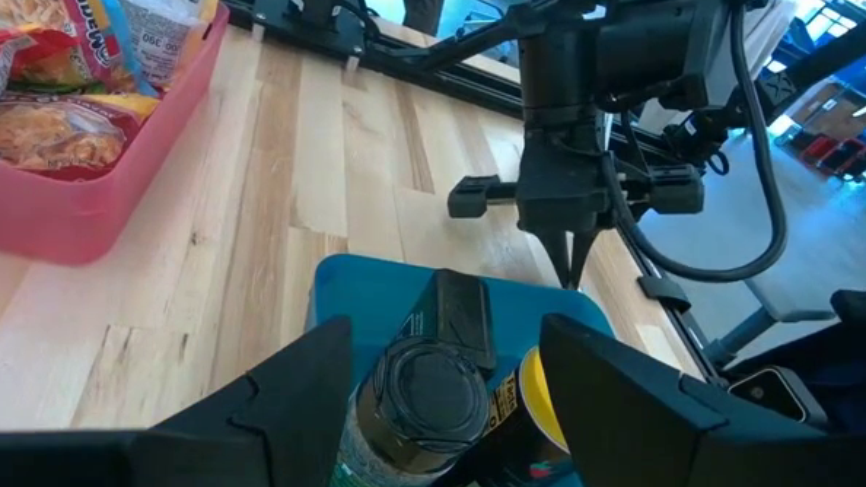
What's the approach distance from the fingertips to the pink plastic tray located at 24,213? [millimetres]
It's 118 millimetres.
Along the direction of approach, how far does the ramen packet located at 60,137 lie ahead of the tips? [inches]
Approx. 5.9 inches.
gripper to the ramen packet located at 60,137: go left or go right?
Left, I think.
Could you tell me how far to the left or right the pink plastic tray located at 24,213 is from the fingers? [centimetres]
That's 19.4 centimetres left.
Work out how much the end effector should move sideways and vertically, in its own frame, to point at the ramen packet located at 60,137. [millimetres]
Shift 191 millimetres left and 29 millimetres up.
